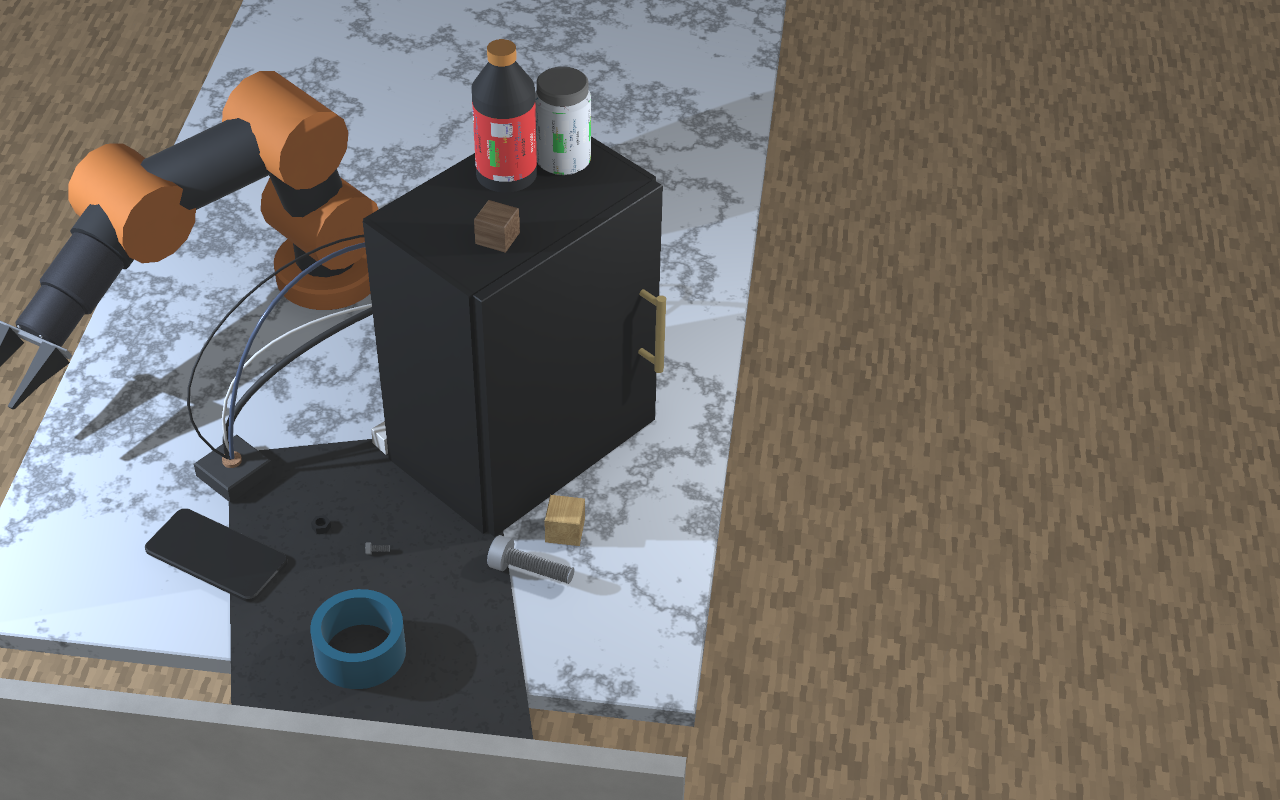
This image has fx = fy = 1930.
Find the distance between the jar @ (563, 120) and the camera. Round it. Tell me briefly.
Maybe 2.0 m.

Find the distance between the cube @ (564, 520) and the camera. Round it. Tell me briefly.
Maybe 2.2 m.

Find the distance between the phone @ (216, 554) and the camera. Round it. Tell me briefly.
Maybe 2.2 m.

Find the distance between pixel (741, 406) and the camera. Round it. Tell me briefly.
Maybe 3.4 m.

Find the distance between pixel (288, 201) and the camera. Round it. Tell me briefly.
Maybe 2.4 m.

